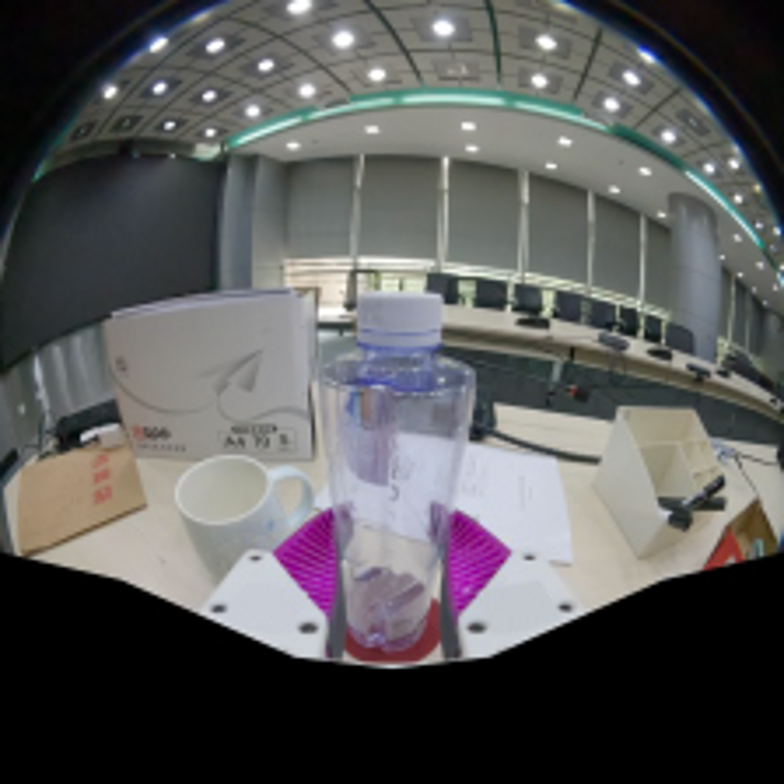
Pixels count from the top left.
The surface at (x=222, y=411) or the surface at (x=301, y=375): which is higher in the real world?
It's the surface at (x=301, y=375).
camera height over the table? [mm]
It's 246 millimetres up.
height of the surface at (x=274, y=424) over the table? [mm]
Its height is 60 millimetres.
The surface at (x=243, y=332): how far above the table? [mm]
Its height is 179 millimetres.
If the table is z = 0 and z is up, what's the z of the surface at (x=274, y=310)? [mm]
Its height is 201 millimetres.
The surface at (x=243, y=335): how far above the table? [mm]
Its height is 175 millimetres.
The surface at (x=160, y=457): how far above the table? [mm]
Its height is 0 millimetres.
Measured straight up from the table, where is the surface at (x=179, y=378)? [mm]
Its height is 126 millimetres.
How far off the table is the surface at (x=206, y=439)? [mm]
It's 37 millimetres up.
